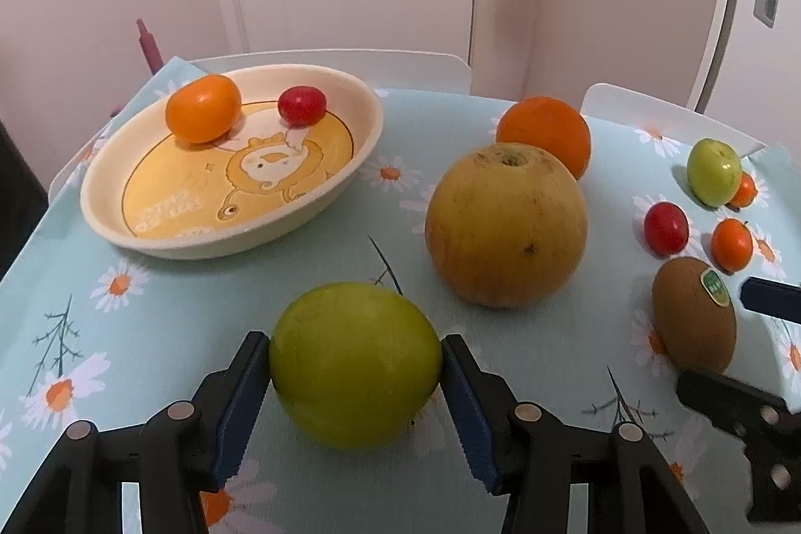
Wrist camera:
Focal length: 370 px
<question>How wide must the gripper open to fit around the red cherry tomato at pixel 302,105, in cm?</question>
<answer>A grasp on the red cherry tomato at pixel 302,105 requires a jaw opening of about 3.5 centimetres.</answer>
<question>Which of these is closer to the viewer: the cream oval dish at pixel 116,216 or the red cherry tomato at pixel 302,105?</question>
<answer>When the cream oval dish at pixel 116,216 and the red cherry tomato at pixel 302,105 are compared by distance to the camera, the closer is the cream oval dish.</answer>
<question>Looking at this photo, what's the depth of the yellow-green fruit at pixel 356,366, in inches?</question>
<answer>Along the camera's viewing axis, the yellow-green fruit at pixel 356,366 is 3.6 inches out.</answer>
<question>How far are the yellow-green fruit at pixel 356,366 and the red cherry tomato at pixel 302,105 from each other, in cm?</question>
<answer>The vector from the yellow-green fruit at pixel 356,366 to the red cherry tomato at pixel 302,105 has a length of 19.8 centimetres.</answer>
